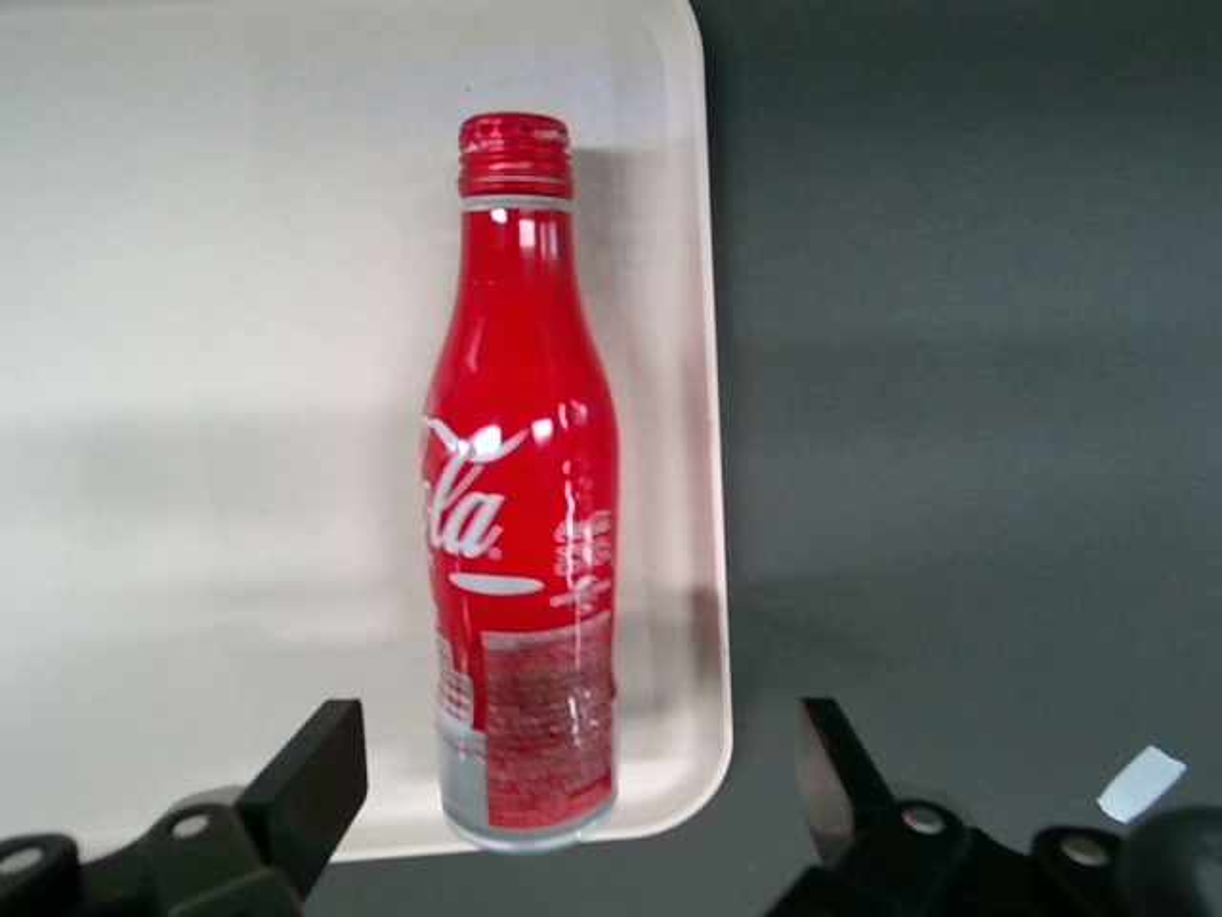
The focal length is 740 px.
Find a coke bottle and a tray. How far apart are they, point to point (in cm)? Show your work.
Coke bottle: pixel (520, 488), depth ≈ 17.0 cm
Tray: pixel (231, 381), depth ≈ 21.8 cm
Difference in the image plane ≈ 9.7 cm
Depth difference = 21.8 - 17.0 = 4.8 cm
Distance = √(difference in the image plane² + depth difference²) = √(9.7² + 4.8²) = 10.8 cm
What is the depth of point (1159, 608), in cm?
24.8
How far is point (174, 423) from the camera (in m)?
0.219
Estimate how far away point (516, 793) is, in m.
0.182
